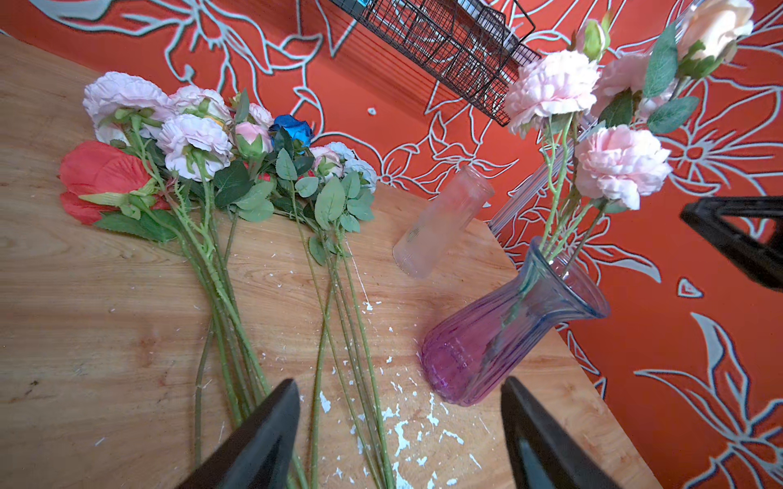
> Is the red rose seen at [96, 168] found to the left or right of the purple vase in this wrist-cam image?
left
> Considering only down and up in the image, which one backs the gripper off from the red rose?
down
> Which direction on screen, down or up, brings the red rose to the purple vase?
down
